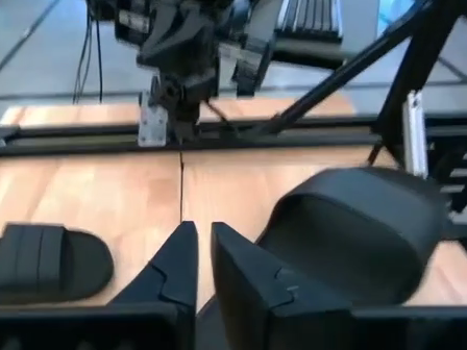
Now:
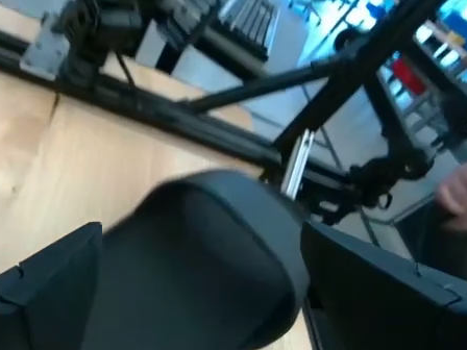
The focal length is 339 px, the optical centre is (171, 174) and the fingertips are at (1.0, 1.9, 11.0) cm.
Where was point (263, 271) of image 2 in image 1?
[390, 244]
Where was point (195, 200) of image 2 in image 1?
[313, 205]
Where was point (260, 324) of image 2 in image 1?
[402, 282]
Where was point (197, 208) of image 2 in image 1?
[318, 210]
